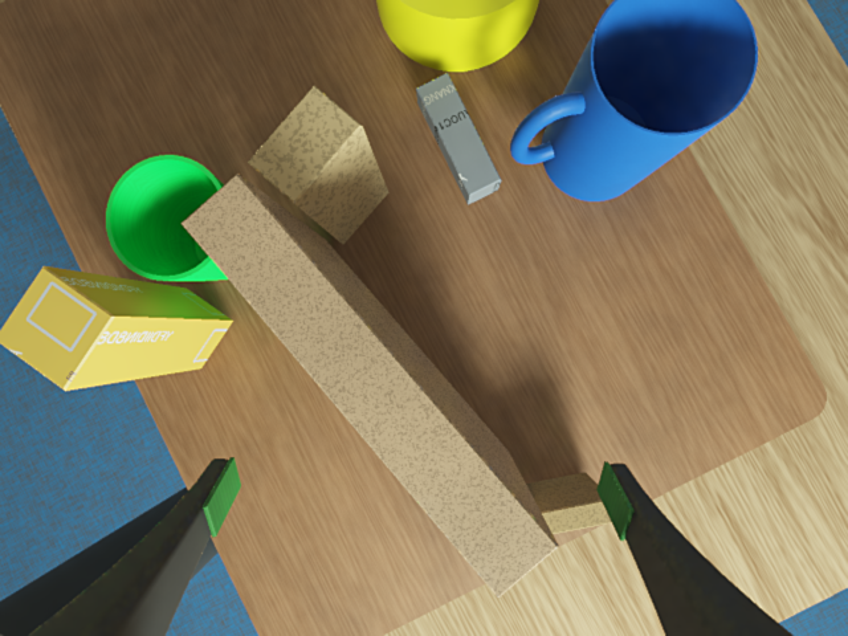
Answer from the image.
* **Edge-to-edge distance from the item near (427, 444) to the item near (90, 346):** 0.05 m
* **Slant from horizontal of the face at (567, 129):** 90 deg
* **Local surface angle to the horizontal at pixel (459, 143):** 0 deg
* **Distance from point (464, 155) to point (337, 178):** 0.09 m
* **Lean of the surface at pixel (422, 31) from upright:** 0 deg
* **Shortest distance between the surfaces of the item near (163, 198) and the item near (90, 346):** 0.01 m
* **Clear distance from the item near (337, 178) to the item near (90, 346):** 0.09 m
